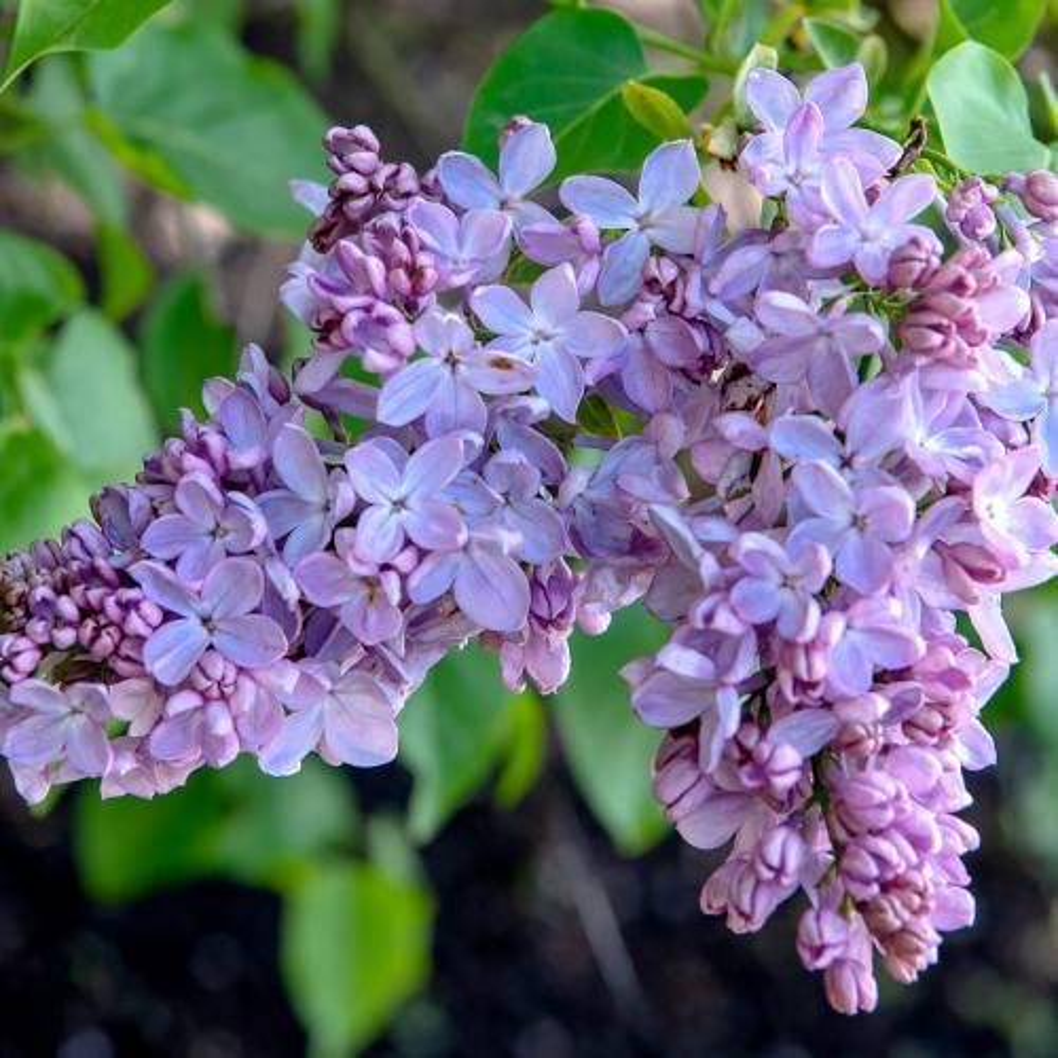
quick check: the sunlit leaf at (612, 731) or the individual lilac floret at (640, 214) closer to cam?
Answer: The individual lilac floret.
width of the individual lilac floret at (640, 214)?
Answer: Approx. 0.8 inches.
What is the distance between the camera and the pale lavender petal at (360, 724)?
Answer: Approx. 11.9 inches.
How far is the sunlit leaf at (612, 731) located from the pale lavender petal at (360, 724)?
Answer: Approx. 8.0 inches.
